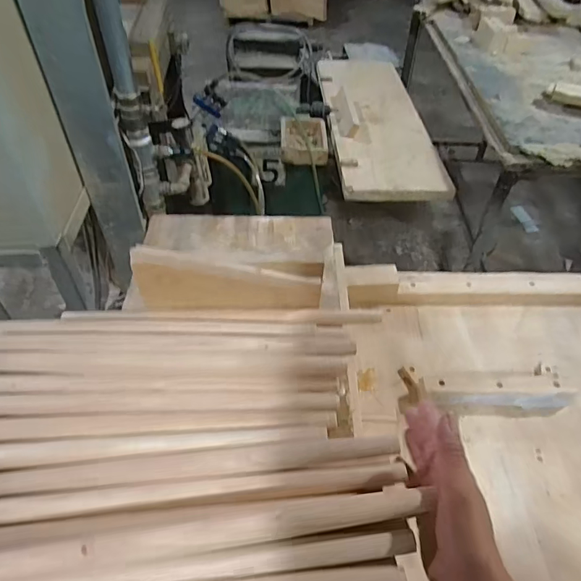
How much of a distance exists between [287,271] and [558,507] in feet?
1.572

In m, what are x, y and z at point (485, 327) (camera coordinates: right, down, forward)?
(0.349, 0.066, 0.796)

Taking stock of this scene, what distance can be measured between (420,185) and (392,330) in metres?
0.711

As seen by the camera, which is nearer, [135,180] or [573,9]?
[135,180]

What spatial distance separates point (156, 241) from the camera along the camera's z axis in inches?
27.92

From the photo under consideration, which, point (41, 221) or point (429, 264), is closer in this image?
point (41, 221)

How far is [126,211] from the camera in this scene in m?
1.062

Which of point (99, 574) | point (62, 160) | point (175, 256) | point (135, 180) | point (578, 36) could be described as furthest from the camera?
point (578, 36)

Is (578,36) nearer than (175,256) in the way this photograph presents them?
No

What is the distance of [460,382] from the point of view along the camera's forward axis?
0.678m

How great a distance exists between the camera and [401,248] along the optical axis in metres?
2.250

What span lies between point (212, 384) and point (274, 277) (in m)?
0.149

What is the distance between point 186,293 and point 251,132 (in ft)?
3.534

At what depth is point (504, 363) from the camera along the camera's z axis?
0.749 meters

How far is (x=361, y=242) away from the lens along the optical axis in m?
2.394

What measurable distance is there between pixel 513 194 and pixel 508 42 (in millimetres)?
1111

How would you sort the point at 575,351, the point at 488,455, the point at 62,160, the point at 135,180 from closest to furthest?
the point at 488,455
the point at 575,351
the point at 62,160
the point at 135,180

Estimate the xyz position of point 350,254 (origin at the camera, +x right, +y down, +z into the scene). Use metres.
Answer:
(0.315, -0.189, 2.327)

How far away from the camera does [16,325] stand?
53.5 cm

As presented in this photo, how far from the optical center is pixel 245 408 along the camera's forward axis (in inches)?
18.98

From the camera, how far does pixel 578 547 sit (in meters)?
0.556

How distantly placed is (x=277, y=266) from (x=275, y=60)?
5.740ft

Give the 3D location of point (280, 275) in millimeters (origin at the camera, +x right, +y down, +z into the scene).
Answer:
(-12, -19, 544)
